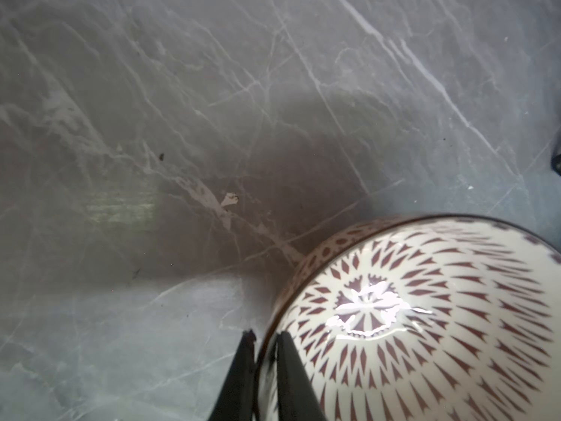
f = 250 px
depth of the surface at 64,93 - 8.6 cm.
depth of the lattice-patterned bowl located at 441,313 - 13.1 cm.
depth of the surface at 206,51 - 9.5 cm.
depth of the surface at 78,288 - 10.7 cm.
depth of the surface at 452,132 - 13.4 cm.
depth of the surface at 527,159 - 15.4 cm.
